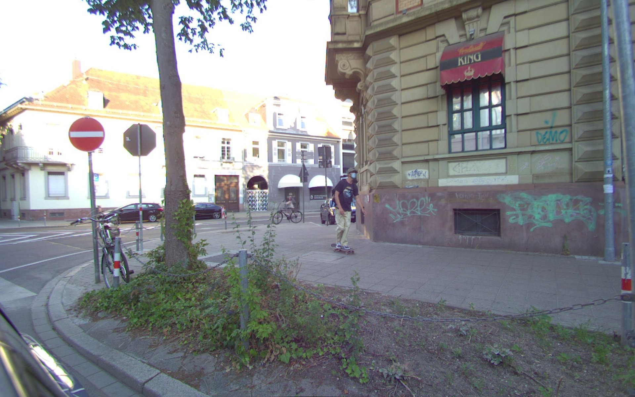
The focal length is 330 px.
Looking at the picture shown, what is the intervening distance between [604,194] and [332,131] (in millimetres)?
36217

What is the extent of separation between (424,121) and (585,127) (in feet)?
9.45

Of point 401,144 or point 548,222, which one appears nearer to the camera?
point 548,222

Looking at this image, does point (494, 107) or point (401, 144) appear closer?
point (494, 107)

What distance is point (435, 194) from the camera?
7.29 metres

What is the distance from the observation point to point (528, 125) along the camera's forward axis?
644 cm

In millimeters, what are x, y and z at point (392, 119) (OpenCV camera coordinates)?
(1906, -1807, 7891)

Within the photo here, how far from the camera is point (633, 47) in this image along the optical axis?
139 cm

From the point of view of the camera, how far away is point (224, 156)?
32922 mm

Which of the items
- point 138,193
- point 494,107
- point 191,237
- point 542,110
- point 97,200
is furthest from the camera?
point 138,193

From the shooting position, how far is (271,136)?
116 ft

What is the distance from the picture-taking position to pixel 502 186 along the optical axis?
6.55 m

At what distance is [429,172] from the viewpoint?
24.8 ft

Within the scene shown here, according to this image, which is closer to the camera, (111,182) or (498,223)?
(498,223)

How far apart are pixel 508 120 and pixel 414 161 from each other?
2.02m

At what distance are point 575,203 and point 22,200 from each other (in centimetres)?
3329

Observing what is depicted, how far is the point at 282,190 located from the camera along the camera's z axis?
1477 inches

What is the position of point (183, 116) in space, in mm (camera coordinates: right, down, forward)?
(-1952, -1186, 4976)

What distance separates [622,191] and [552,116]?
1.68 m

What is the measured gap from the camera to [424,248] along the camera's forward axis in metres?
6.97

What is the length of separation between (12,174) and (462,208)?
34546 mm

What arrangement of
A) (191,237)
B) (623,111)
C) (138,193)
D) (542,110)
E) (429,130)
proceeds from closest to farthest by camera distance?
(191,237)
(623,111)
(542,110)
(429,130)
(138,193)

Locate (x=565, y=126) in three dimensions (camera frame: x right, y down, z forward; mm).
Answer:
(4644, -1263, 6053)
